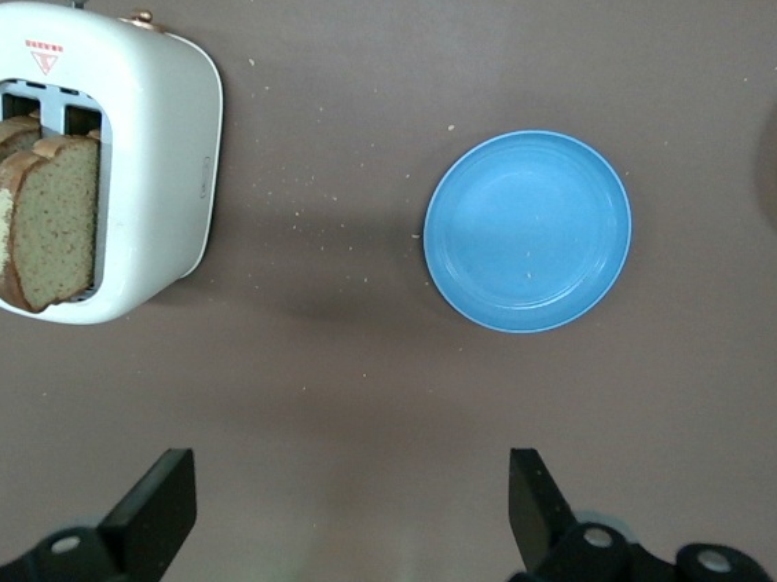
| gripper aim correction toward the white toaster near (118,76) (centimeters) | 16.7 left; 16.5 up |
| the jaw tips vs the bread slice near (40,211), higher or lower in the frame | lower |
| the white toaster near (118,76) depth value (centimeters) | 34.7 |
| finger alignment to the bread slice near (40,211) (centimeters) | 20.0 left; 7.7 up |
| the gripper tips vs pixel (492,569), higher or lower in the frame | higher |
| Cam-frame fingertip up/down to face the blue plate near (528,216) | up |
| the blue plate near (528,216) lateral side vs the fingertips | right |
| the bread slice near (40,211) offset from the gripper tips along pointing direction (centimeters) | 16.2 |
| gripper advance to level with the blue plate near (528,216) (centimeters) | 36.7 |
